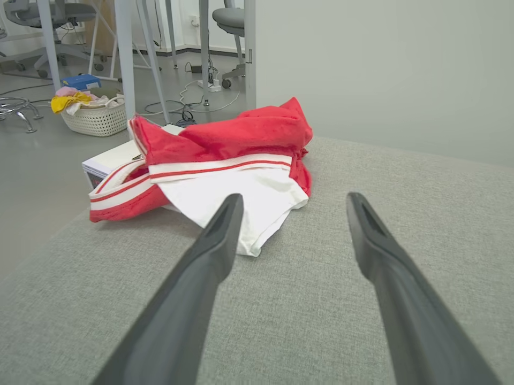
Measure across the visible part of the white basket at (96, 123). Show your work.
True span ≈ 12.8 cm
Edge pixels: (92, 108), (100, 136)
Span in pixels = √((100 - 92)² + (136 - 108)²) = 29 px
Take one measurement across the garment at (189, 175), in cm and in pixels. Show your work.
True span ≈ 22.8 cm
Edge pixels: (109, 175), (310, 177)
Span in pixels = √((310 - 109)² + (177 - 175)²) = 201 px
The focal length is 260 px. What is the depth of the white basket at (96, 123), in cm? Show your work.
Depth = focal length · true span / span in pixels = 260 · 12.8 / 29 = 114.8 cm
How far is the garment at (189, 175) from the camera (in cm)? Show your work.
Depth = focal length · true span / span in pixels = 260 · 22.8 / 201 = 29.5 cm
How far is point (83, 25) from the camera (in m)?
2.16
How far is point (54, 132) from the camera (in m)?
1.26
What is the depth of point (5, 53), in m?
2.02
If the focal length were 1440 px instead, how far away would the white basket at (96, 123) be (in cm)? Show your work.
Depth = focal length · true span / span in pixels = 1440 · 12.8 / 29 = 635.6 cm
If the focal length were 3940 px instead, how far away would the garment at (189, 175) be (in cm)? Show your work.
Depth = focal length · true span / span in pixels = 3940 · 22.8 / 201 = 446.9 cm
